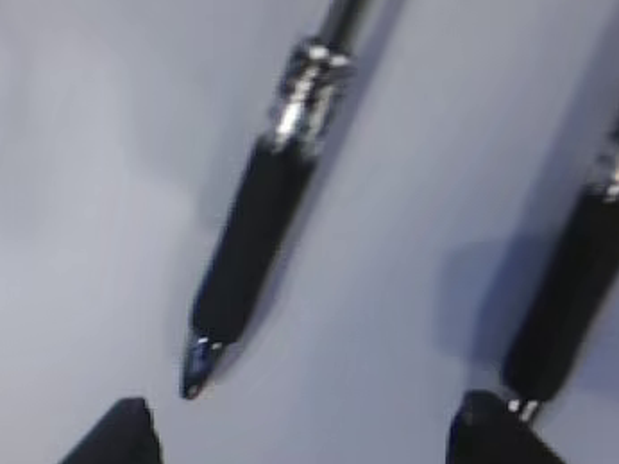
The spot at pixel (339, 163) lies at roughly 6 inches from the camera.
The spot at pixel (423, 305) lies at roughly 7 inches from the camera.
The spot at pixel (263, 369) lies at roughly 7 inches from the camera.
The spot at pixel (609, 106) lies at roughly 6 inches from the camera.
